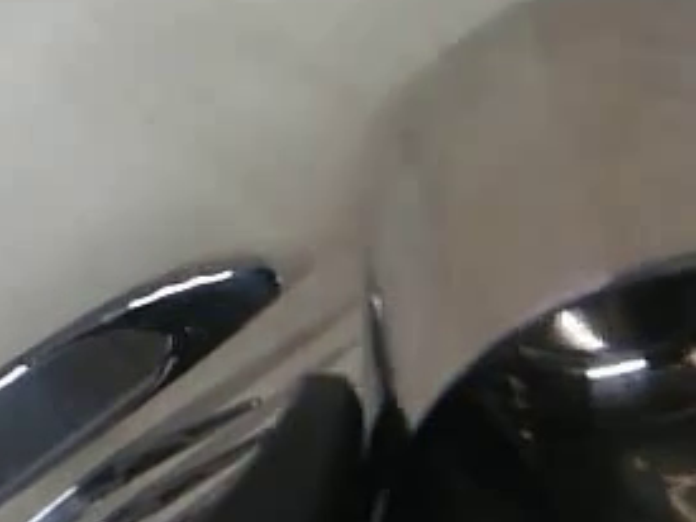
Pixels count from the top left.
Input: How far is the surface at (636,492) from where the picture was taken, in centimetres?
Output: 15.9 cm
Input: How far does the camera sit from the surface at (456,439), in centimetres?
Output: 10.6 cm
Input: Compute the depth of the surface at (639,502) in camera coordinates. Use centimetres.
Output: 15.8 cm
